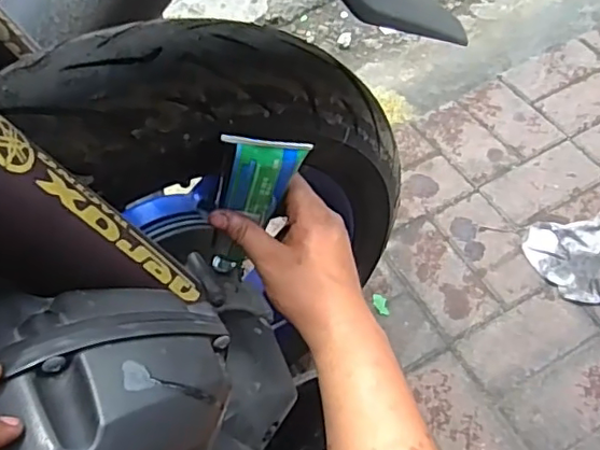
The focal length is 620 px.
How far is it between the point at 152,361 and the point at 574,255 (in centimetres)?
76.6

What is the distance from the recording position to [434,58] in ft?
4.13

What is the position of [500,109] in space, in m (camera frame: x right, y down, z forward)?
(0.372, -0.215, 1.125)

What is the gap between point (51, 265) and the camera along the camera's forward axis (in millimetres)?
357

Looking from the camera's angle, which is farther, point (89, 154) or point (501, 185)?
point (501, 185)

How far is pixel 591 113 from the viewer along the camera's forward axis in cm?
109.9

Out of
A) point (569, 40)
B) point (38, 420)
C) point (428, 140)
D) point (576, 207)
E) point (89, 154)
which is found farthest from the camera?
point (569, 40)

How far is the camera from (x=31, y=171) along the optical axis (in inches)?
12.38

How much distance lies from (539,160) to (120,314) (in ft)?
2.88

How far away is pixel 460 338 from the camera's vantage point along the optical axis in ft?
2.88

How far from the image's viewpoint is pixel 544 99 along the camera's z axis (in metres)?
1.13

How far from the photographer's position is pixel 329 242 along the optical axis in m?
0.47

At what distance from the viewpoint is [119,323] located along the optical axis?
0.34 meters

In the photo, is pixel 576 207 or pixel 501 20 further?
pixel 501 20

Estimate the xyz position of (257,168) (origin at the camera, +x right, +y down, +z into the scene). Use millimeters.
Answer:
(-30, -40, 440)

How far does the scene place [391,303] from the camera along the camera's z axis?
0.92m

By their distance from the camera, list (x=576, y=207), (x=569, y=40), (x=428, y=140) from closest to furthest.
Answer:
1. (x=576, y=207)
2. (x=428, y=140)
3. (x=569, y=40)

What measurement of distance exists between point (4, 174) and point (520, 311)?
2.517ft

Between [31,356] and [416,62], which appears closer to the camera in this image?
[31,356]

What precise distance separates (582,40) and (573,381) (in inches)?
29.04

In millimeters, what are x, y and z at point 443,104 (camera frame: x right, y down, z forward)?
(272, -228, 1155)

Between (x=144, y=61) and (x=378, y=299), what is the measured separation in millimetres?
590

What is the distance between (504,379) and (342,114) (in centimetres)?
49.5
